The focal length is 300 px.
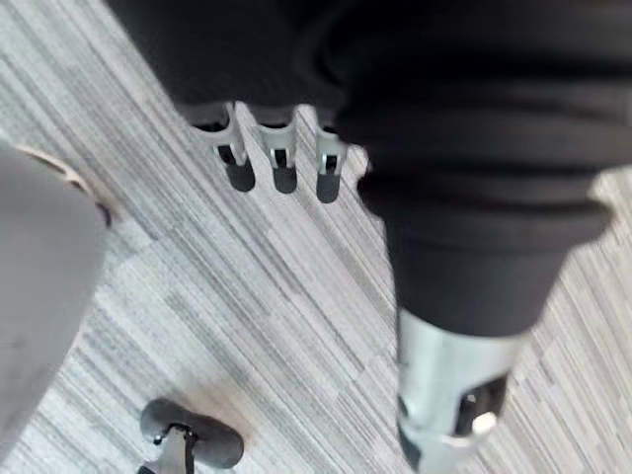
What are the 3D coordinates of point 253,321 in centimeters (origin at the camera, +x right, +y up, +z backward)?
(-13.2, -13.9, -54.9)

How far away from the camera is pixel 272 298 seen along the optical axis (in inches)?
22.03

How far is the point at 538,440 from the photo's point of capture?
2.698 ft

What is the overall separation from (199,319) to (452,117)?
0.537 metres

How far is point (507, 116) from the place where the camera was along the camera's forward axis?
71mm

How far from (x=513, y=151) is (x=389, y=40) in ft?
0.135

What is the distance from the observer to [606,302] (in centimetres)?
94.0

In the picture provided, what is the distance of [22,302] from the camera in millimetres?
131

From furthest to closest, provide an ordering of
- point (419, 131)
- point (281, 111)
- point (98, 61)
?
point (98, 61), point (281, 111), point (419, 131)

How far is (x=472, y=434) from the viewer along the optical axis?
0.099 metres

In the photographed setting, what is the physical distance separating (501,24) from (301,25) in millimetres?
58

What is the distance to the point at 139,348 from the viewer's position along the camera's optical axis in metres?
0.495

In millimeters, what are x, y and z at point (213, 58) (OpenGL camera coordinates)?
(-29, 49, -78)

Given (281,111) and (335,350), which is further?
(335,350)

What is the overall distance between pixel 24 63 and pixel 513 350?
0.679 m

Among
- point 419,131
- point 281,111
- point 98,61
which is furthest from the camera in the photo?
point 98,61

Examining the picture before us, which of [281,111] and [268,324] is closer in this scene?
[281,111]

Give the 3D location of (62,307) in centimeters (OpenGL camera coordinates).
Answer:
(-13.6, -3.2, -15.4)

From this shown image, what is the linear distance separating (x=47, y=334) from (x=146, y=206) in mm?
392

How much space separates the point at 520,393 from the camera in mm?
796

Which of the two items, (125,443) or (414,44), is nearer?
(414,44)

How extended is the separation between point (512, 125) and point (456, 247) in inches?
1.18

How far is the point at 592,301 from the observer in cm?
91.1
